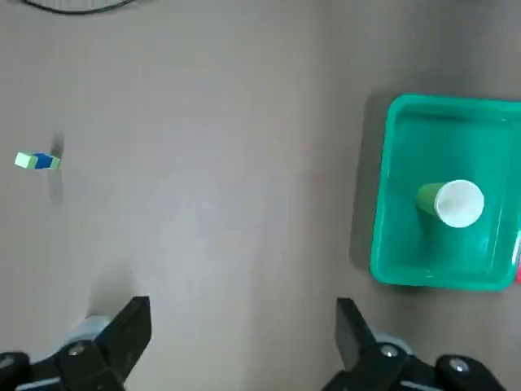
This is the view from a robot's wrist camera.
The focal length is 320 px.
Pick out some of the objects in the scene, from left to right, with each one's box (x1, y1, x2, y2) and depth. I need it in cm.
- green and blue block: [15, 152, 60, 170]; 50.8 cm
- green plastic tray: [370, 94, 521, 290]; 57.0 cm
- green paper cup: [416, 180, 484, 228]; 47.7 cm

